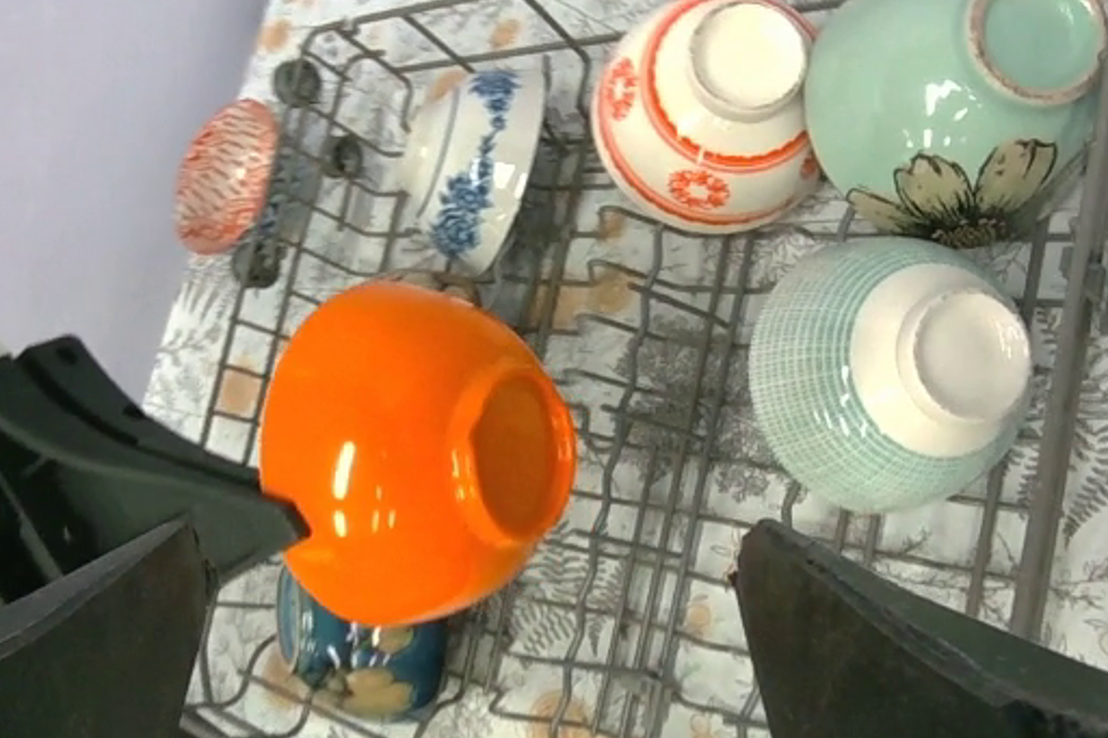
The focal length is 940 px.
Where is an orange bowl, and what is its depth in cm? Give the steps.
Pixel: (403, 449)
Opposite edges: (300, 584), (506, 328)
Span in pixels = sqrt((506 - 300)**2 + (584 - 328)**2) = 329 px
True span ~ 10.0 cm
Depth = focal length * true span / span in pixels = 940 * 10.0 / 329 = 28.6 cm
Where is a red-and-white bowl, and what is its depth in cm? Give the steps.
Pixel: (706, 102)
Opposite edges: (591, 116), (803, 106)
Span in pixels = sqrt((803 - 591)**2 + (116 - 106)**2) = 212 px
True span ~ 9.2 cm
Depth = focal length * true span / span in pixels = 940 * 9.2 / 212 = 40.8 cm
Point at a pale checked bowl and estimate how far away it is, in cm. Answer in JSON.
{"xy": [890, 373], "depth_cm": 32.9}
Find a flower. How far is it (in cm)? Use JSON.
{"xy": [957, 204], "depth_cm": 35.8}
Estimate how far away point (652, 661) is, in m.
0.465
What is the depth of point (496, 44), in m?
0.614
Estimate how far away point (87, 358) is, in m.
0.323
